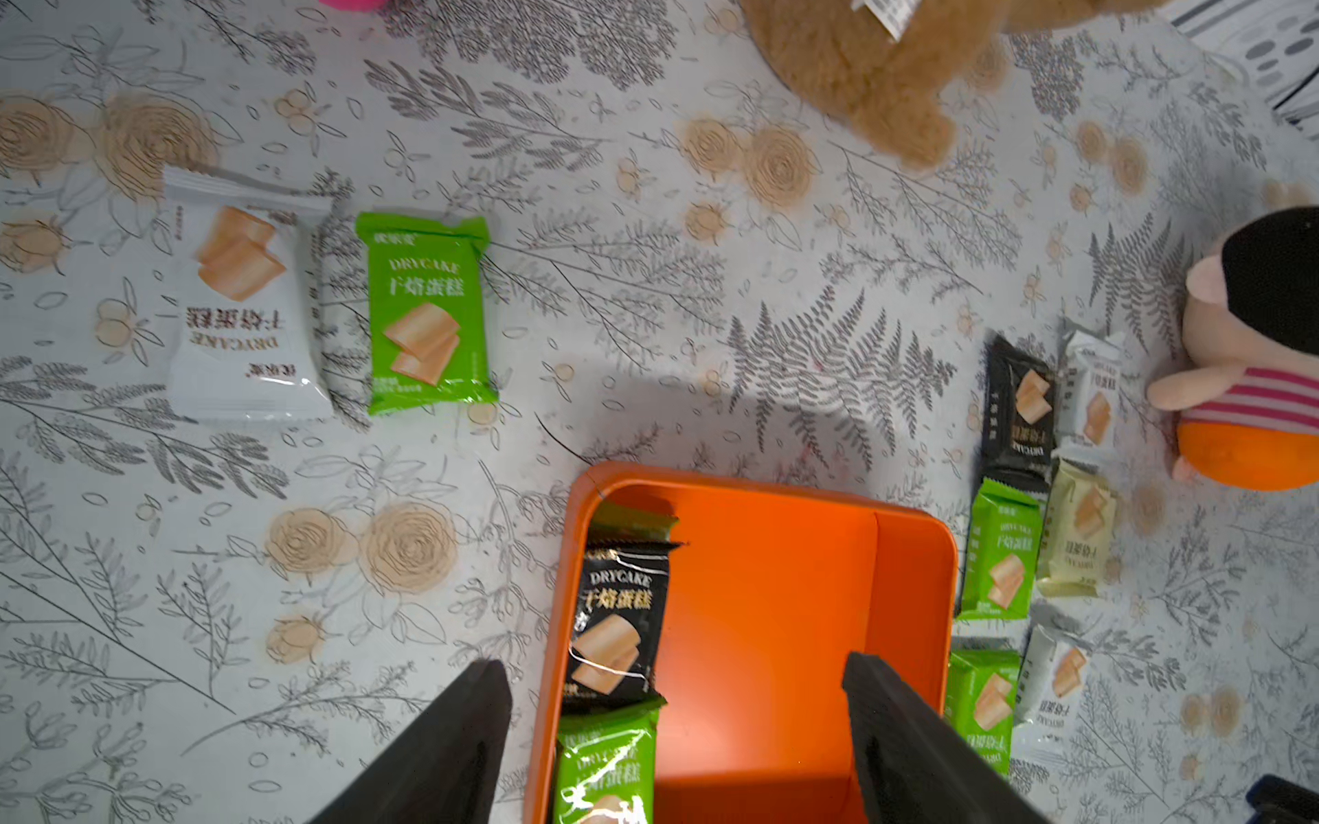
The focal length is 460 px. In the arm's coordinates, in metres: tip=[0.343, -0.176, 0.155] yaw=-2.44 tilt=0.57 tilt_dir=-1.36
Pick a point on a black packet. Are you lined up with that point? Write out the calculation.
Black packet: pixel (625, 568)
Where the gripper would land: (592, 545)
Error right in the image ~ 0.015 m
Error up in the image ~ -0.011 m
Image right, in the arm's axes = (cos(yaw), sin(yaw)) = (cos(-2.44), sin(-2.44)) = (-0.764, -0.645)
Image up, in the arm's axes = (-sin(yaw), cos(yaw)) = (0.645, -0.764)
Move = error right * image right + error up * image up = 0.015 * (-0.764, -0.645) + (-0.011) * (0.645, -0.764) = (-0.019, -0.001) m
Target = tip + move = (0.343, -0.176) + (-0.019, -0.001) = (0.324, -0.177) m
Distance to move = sqrt((-0.019)**2 + (-0.001)**2) = 0.019 m
Lined up (within 0.02 m)? 0.019 < 0.02, so yes
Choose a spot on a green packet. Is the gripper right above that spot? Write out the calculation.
Green packet: pixel (423, 255)
Where the gripper would land: (592, 545)
Error right in the image ~ -0.072 m
Error up in the image ~ 0.118 m
Image right, in the arm's axes = (cos(yaw), sin(yaw)) = (cos(-2.44), sin(-2.44)) = (-0.764, -0.645)
Image up, in the arm's axes = (-sin(yaw), cos(yaw)) = (0.645, -0.764)
Move = error right * image right + error up * image up = -0.072 * (-0.764, -0.645) + 0.118 * (0.645, -0.764) = (0.131, -0.044) m
Target = tip + move = (0.343, -0.176) + (0.131, -0.044) = (0.474, -0.220) m
Distance to move = sqrt(0.131**2 + (-0.044)**2) = 0.138 m
Lined up (within 0.02 m)? 0.138 >= 0.02, so no
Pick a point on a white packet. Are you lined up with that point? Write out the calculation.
White packet: pixel (244, 367)
Where the gripper would land: (592, 545)
Error right in the image ~ -0.136 m
Error up in the image ~ 0.070 m
Image right, in the arm's axes = (cos(yaw), sin(yaw)) = (cos(-2.44), sin(-2.44)) = (-0.764, -0.645)
Image up, in the arm's axes = (-sin(yaw), cos(yaw)) = (0.645, -0.764)
Move = error right * image right + error up * image up = -0.136 * (-0.764, -0.645) + 0.070 * (0.645, -0.764) = (0.149, 0.034) m
Target = tip + move = (0.343, -0.176) + (0.149, 0.034) = (0.492, -0.142) m
Distance to move = sqrt(0.149**2 + 0.034**2) = 0.153 m
Lined up (within 0.02 m)? 0.153 >= 0.02, so no
